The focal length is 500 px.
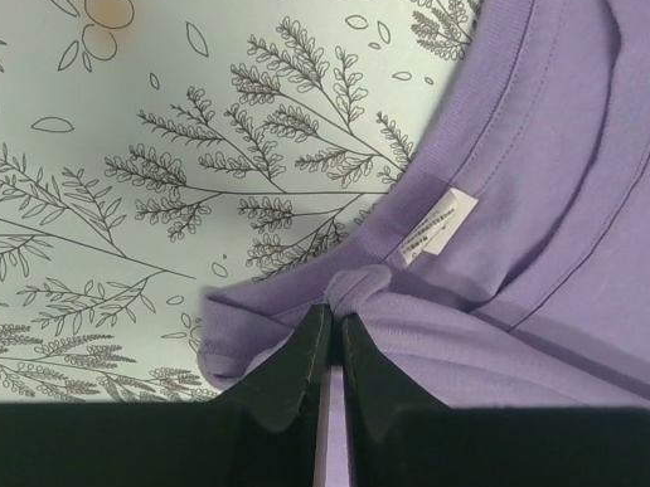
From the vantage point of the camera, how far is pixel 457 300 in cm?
19.3

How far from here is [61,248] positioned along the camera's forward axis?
0.551ft

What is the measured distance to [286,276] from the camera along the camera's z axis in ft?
0.592

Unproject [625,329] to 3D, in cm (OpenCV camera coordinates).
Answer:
(13.5, 3.8, 21.5)

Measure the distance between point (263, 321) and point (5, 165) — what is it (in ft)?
0.321

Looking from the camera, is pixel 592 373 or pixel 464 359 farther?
pixel 592 373

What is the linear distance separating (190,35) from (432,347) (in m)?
0.133

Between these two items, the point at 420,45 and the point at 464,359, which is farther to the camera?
the point at 464,359

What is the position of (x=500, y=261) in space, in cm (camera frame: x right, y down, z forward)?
(6.7, 0.7, 18.5)

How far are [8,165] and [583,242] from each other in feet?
0.667

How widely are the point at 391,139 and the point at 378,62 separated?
0.025 meters

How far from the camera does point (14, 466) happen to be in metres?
0.031

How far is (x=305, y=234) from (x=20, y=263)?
0.097 metres

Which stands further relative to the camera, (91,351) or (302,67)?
(91,351)

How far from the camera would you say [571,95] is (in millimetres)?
163

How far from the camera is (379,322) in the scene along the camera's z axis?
17.7 cm

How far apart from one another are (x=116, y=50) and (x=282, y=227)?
0.241ft

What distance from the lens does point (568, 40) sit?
0.510ft

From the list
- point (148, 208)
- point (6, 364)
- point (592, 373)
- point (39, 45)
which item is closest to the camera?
point (39, 45)

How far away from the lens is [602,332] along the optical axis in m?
0.214

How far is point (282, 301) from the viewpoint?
185 mm

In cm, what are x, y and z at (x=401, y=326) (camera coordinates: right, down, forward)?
(2.8, 3.0, 17.9)

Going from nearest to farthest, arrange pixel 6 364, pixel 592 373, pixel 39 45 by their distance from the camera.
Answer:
1. pixel 39 45
2. pixel 6 364
3. pixel 592 373
